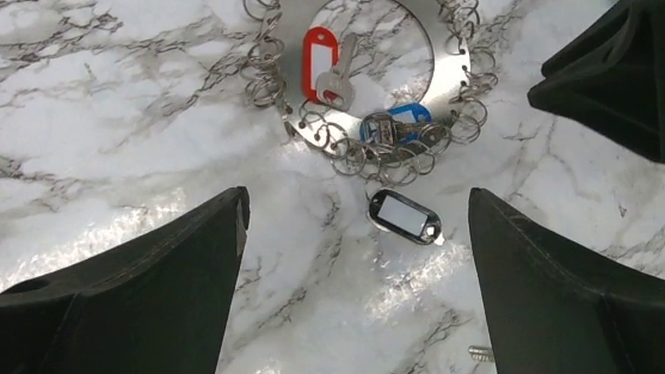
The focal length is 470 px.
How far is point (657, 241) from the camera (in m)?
0.348
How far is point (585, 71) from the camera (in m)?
0.214
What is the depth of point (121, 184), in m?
0.243
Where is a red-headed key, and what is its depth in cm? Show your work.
Position in the image: (321, 46)
Opposite edges: (302, 63), (334, 65)
Size in pixels = sqrt((334 - 302)^2 + (65 - 63)^2) = 32 px
True size: about 2.0 cm
Distance = focal length * true size / size in pixels = 470 * 2.0 / 32 = 29.4 cm
